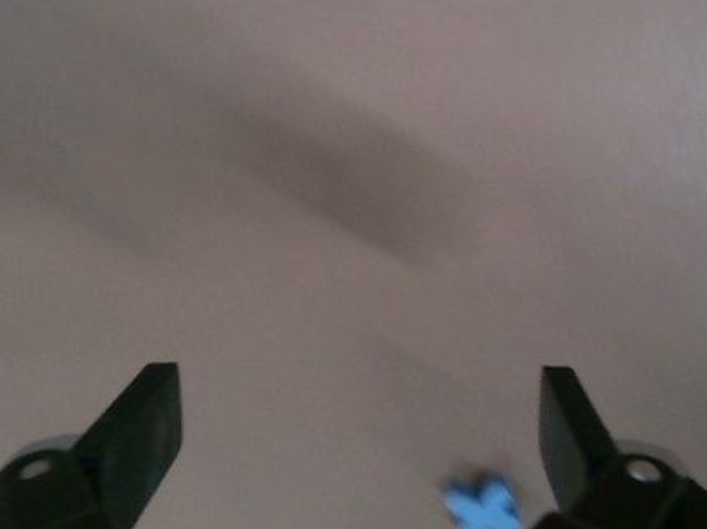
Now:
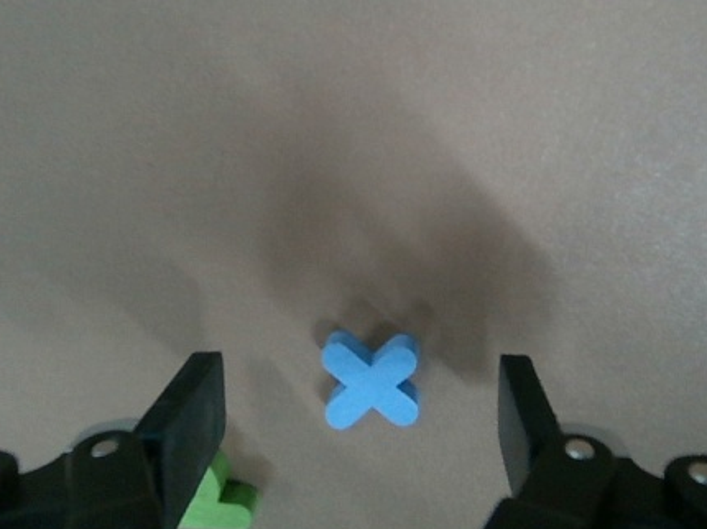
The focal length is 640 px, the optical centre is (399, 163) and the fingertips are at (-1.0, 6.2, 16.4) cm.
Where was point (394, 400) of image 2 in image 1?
[504, 520]
